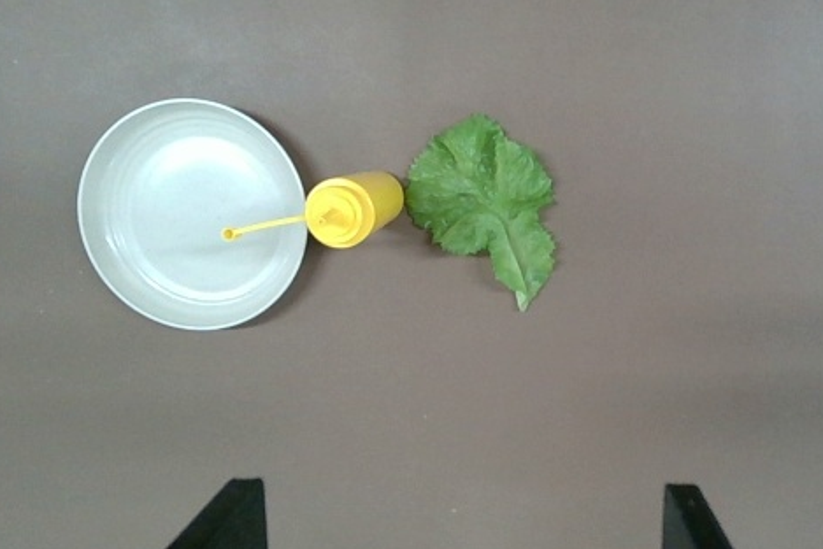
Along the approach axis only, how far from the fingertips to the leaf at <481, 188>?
0.429 metres
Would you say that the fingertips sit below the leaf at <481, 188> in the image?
yes
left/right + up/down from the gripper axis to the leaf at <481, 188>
0.014 metres to the left; 0.065 metres up
